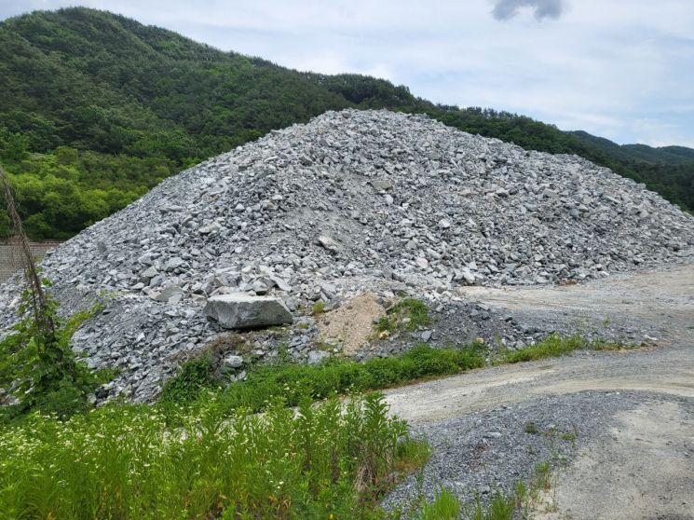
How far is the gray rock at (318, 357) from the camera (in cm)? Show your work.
Edge pixels: (308, 355), (329, 355)
Actual size: about 38.6 cm
Size in the image = 329 - 308 = 21 px
Focal length: about 540 px
Depth = focal length * actual size / size in the image = 540 * 38.6 / 21 = 992.6 cm
